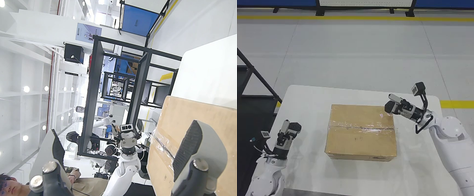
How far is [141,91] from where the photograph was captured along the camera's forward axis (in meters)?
0.86

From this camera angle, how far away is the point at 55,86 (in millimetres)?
5429

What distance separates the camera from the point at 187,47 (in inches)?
71.55

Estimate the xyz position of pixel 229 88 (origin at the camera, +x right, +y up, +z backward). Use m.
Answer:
(0.312, 0.028, -0.340)

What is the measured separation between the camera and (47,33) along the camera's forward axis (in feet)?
11.09

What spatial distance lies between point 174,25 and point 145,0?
3.526ft

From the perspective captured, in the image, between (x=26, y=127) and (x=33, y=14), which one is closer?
(x=33, y=14)

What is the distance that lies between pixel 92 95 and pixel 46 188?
862 millimetres

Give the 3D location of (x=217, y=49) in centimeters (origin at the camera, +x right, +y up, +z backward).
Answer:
(33.5, 16.5, -42.5)

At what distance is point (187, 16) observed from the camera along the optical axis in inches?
79.36

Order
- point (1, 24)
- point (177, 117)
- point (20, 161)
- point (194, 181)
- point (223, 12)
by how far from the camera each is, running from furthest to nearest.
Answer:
point (20, 161), point (1, 24), point (223, 12), point (177, 117), point (194, 181)

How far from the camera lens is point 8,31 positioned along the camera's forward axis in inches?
127.07

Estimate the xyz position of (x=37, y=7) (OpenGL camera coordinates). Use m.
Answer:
(-2.440, 2.742, -4.237)

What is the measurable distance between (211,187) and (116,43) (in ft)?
2.59

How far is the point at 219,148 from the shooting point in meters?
0.07

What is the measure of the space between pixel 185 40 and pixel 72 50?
8.605 ft

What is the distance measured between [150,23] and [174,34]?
154.7 cm

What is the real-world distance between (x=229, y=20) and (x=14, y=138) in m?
5.63

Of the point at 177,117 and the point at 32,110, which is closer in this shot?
the point at 177,117

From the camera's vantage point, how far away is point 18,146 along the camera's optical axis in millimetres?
4325

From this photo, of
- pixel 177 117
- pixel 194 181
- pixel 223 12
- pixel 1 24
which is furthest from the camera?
pixel 1 24

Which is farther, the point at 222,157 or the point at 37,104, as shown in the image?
the point at 37,104

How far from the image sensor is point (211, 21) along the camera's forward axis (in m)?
1.41
